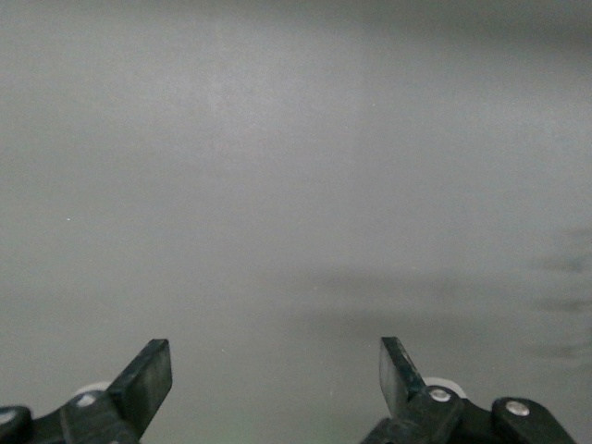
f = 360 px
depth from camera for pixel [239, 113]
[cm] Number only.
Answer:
52.6
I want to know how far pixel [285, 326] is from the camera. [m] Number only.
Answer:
0.570
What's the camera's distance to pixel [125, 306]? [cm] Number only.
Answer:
56.6
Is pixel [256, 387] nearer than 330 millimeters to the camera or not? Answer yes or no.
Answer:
No
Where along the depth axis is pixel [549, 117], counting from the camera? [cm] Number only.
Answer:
52.7
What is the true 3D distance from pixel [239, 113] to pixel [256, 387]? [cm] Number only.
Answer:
43.4
